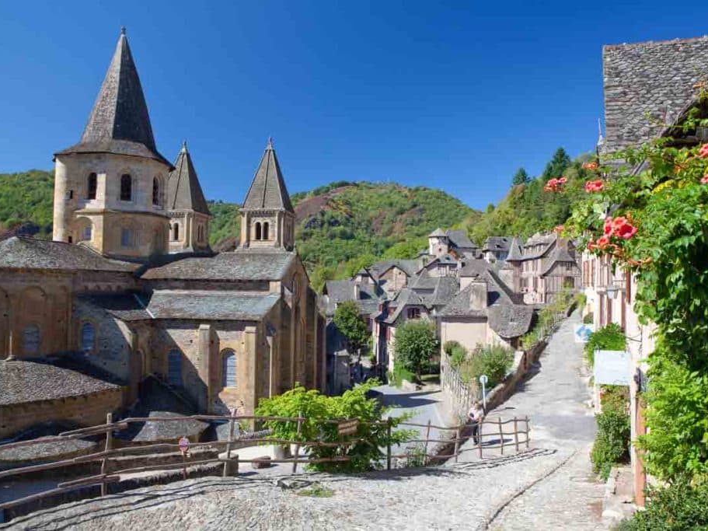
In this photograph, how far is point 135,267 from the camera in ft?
99.9

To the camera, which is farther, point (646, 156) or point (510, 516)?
point (510, 516)

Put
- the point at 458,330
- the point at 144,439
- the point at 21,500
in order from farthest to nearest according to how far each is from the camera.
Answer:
the point at 458,330
the point at 144,439
the point at 21,500

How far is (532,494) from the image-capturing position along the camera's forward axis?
11.0m

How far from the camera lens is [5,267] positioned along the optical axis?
2410 centimetres

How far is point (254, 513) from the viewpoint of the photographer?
893cm

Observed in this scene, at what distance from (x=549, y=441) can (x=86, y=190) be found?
2808 cm

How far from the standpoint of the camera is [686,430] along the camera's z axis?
16.1ft

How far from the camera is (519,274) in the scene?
6972 cm

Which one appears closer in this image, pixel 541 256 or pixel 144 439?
pixel 144 439

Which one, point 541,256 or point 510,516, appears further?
point 541,256

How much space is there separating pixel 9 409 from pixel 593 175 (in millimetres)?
22001

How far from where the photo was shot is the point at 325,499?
10.0m

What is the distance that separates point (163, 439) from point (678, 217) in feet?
69.4

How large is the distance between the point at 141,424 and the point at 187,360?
167 inches

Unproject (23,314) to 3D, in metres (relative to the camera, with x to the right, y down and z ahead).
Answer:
(-15.37, 2.29, 24.94)

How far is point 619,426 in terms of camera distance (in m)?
11.9

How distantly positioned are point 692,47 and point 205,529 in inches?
529

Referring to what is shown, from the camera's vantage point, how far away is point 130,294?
98.0 feet

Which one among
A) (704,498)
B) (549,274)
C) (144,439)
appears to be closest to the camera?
(704,498)

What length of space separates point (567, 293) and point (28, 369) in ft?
154

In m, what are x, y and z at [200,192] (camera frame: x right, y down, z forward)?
(-12.10, -5.77, 41.96)

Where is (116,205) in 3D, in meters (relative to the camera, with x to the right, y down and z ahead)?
(-13.89, -3.49, 31.15)
